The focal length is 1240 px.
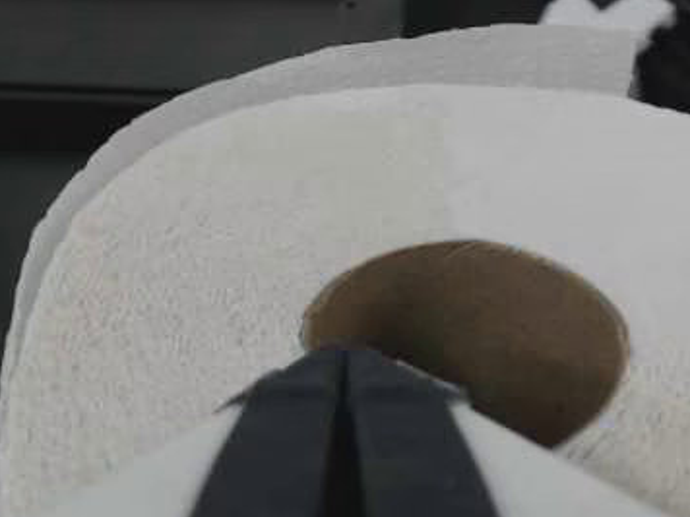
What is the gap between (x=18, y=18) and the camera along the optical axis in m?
0.669

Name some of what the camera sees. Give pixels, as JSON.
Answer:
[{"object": "cardboard core", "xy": [495, 314]}]

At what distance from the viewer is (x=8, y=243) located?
1.799ft

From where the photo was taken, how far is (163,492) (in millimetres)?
81

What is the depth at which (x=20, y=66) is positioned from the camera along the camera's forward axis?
0.639 metres

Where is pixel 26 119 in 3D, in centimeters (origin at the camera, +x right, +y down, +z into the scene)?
(-15.3, -6.7, 59.9)

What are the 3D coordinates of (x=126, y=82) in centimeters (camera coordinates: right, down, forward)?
(-10.9, -8.8, 62.7)

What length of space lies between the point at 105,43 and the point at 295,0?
104 mm

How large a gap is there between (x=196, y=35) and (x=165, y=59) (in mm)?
25

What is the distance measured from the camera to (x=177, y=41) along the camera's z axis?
651mm

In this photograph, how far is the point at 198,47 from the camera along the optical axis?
25.48 inches

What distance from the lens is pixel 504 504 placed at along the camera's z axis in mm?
78

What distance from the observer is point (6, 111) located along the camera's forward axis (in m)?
0.599
